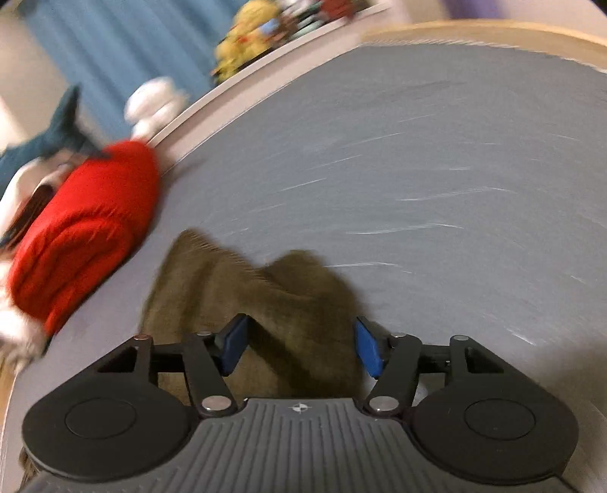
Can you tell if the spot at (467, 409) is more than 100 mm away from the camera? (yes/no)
No.
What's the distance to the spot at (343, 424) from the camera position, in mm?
Around 51 mm.
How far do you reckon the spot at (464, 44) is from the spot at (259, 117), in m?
Around 0.586 m, point to point.
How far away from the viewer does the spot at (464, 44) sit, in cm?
41.8 cm or so.
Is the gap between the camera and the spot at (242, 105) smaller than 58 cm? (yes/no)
No.
